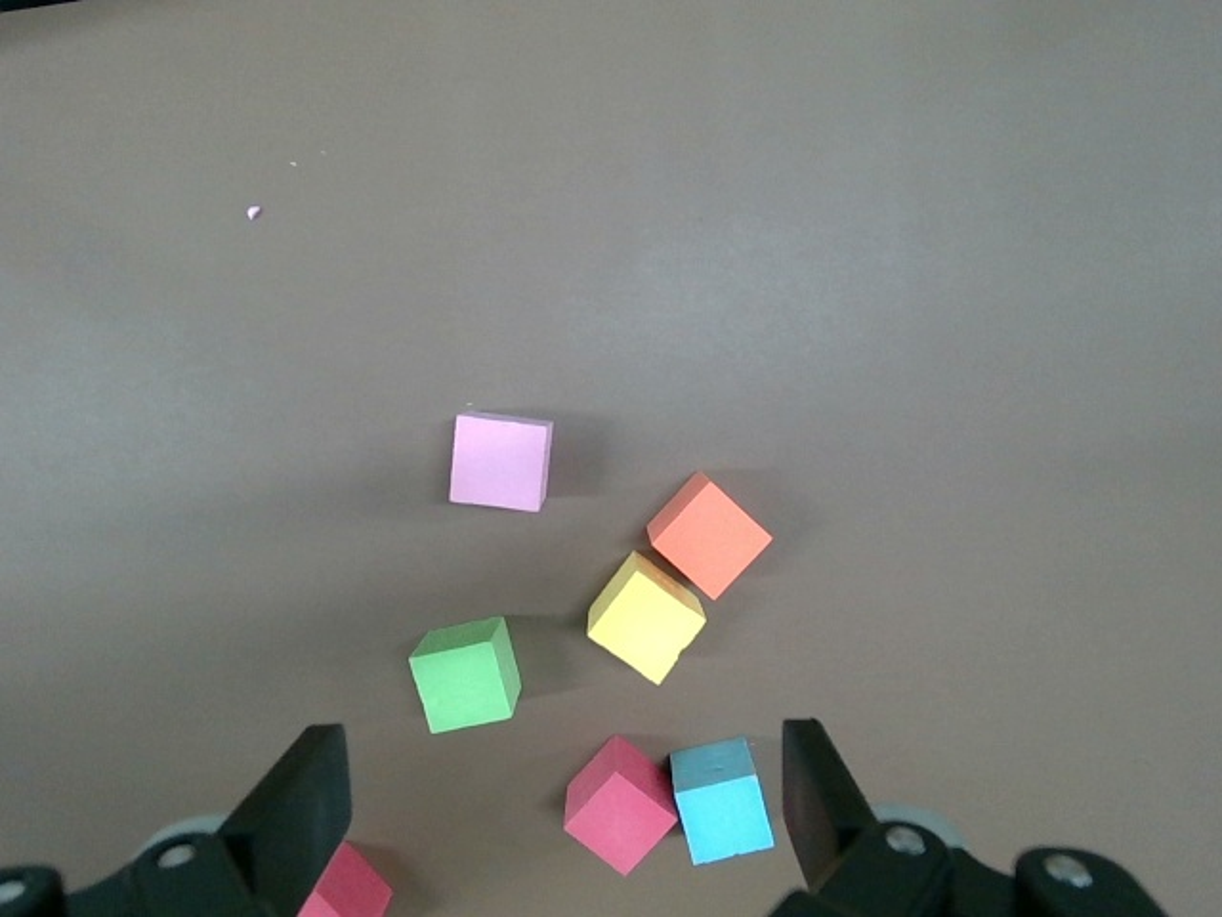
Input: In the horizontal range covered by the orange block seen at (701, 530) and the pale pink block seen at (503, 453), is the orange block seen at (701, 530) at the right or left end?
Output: right
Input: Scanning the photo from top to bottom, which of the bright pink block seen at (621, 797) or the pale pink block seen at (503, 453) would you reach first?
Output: the pale pink block
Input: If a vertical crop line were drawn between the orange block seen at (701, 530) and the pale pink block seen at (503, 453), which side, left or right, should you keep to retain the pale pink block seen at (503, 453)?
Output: left
